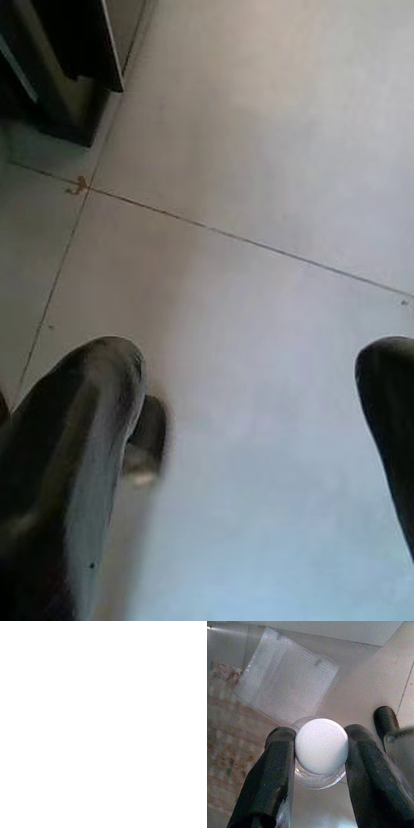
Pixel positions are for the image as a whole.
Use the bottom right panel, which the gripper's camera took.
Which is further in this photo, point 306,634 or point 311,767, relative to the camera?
point 306,634

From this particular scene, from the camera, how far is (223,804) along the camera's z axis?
0.790m

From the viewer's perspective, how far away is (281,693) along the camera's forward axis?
0.642m

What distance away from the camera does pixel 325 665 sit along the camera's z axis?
608 mm

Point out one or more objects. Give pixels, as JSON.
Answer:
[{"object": "clear bottle", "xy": [319, 772]}]

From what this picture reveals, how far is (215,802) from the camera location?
2.618 feet

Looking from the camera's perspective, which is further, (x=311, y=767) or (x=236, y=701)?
(x=236, y=701)

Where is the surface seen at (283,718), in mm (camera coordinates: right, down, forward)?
(-103, -22, 659)

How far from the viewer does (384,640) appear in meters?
0.527

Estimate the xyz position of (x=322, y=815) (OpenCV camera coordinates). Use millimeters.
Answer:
(47, 359, 696)

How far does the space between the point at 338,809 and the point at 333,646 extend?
1.979 feet

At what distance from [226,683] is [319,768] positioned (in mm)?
724

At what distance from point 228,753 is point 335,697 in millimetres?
504

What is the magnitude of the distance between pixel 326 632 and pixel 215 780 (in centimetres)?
75.6

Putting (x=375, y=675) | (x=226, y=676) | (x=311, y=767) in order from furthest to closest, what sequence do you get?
(x=226, y=676) → (x=375, y=675) → (x=311, y=767)

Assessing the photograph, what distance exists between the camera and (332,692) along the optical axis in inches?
24.46

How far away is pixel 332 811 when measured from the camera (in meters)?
0.686

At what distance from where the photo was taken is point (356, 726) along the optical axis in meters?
0.093
